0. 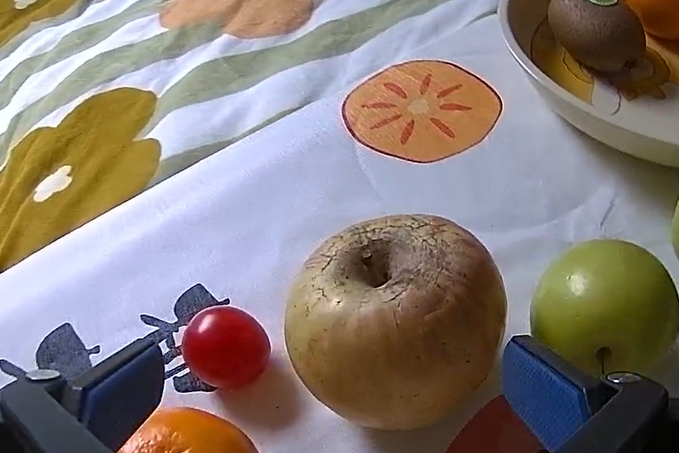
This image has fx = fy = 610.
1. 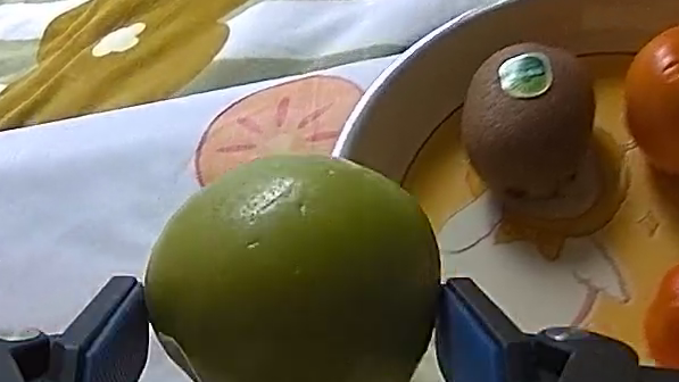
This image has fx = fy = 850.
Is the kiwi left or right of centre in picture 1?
Right.
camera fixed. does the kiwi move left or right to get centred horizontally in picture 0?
Left.
